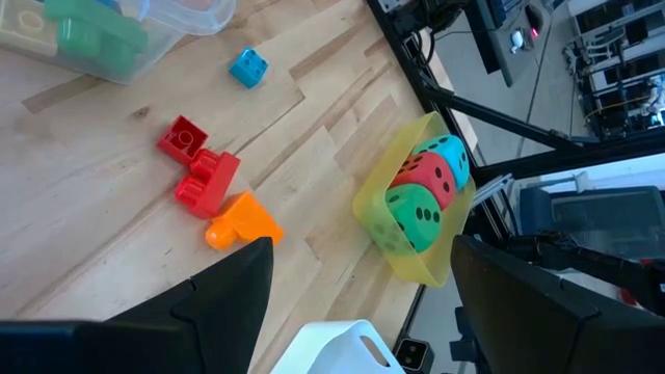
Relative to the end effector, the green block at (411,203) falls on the right.
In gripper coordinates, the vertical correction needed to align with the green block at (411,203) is 12.1 cm down.
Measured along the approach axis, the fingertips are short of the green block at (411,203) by 33.8 cm.
